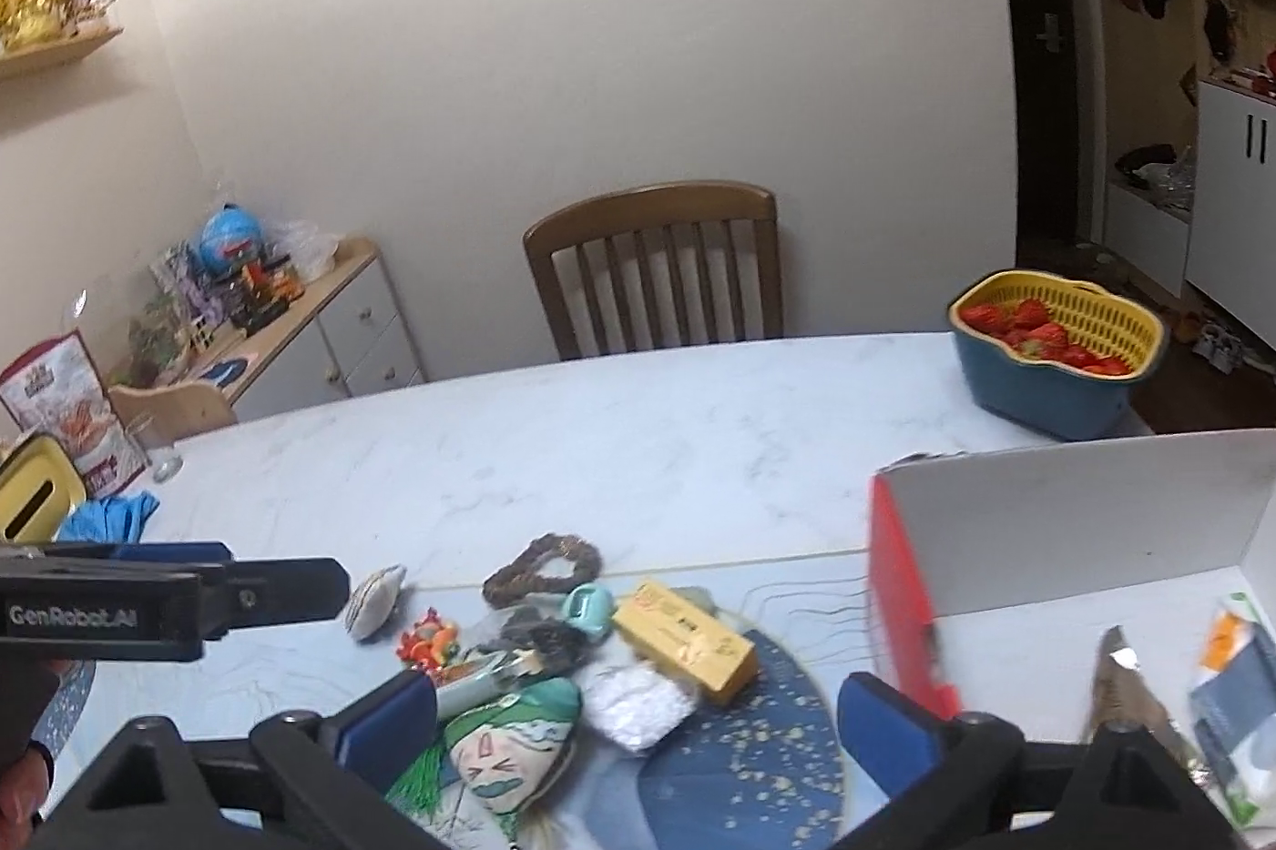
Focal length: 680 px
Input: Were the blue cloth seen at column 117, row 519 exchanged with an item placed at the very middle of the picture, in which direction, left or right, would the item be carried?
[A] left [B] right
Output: [A] left
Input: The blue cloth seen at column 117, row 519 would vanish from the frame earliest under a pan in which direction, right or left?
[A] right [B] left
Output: [A] right
